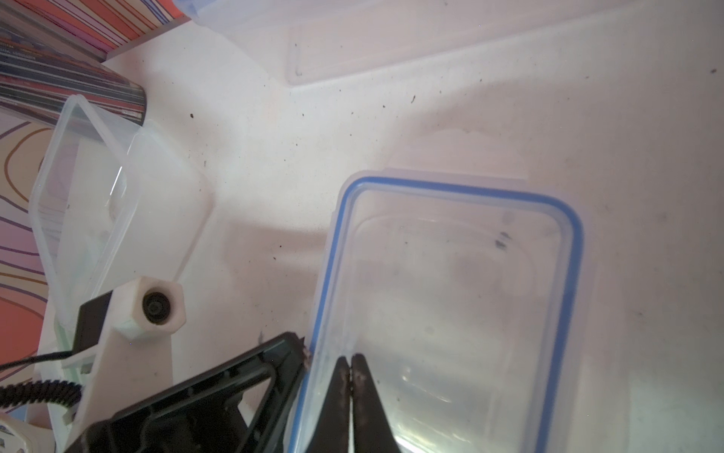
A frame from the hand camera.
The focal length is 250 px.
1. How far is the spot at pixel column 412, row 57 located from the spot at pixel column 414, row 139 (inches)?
2.0
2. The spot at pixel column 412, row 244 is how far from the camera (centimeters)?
14.8
